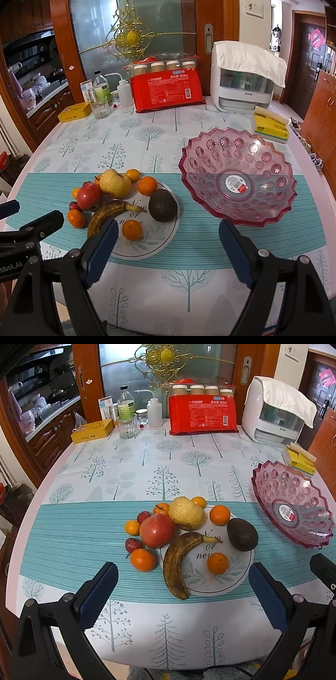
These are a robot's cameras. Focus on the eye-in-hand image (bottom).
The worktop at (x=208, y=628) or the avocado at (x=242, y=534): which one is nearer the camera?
The worktop.

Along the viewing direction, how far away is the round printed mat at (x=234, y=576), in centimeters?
~26.9 cm.

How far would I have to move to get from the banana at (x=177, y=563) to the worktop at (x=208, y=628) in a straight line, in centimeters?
~13.3 cm.

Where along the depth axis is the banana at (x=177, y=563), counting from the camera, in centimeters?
~26.4 cm.

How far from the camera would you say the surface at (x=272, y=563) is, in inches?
~10.8 in.

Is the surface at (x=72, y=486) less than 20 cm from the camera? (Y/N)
N.

